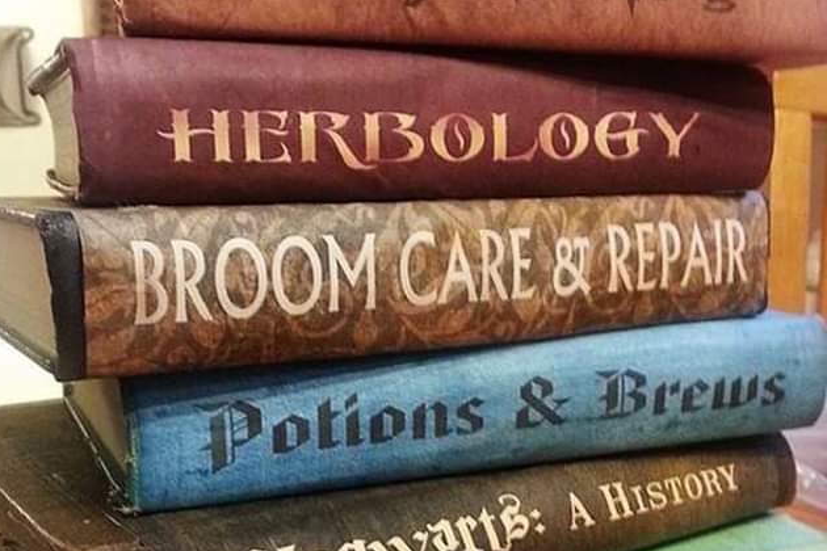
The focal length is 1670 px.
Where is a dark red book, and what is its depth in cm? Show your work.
Pixel: (394, 121)
Endpoints: (53, 121), (772, 131)
Apparent span = sqrt((772 - 53)^2 + (131 - 121)^2) = 719 px
Physical span: about 20.5 cm
Distance = focal length * physical span / apparent span = 1670 * 20.5 / 719 = 47.6 cm
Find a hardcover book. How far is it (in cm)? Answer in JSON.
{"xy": [302, 541], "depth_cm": 46.4}
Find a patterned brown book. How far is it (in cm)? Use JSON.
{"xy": [352, 277], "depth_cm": 46.9}
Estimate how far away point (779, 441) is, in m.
0.565
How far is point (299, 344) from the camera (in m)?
0.467
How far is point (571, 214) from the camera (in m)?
0.505
